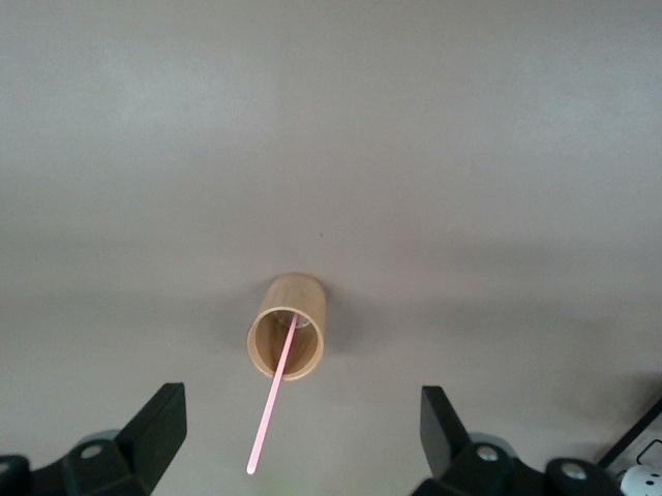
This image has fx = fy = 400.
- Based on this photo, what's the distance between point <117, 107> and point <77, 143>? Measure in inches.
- 2.7 inches.
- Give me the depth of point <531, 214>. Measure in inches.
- 19.7 inches.
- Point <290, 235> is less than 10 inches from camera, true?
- No.
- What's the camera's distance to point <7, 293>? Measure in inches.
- 21.3 inches.
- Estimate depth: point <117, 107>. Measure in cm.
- 48.2 centimeters.
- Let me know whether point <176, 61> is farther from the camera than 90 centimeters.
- No.
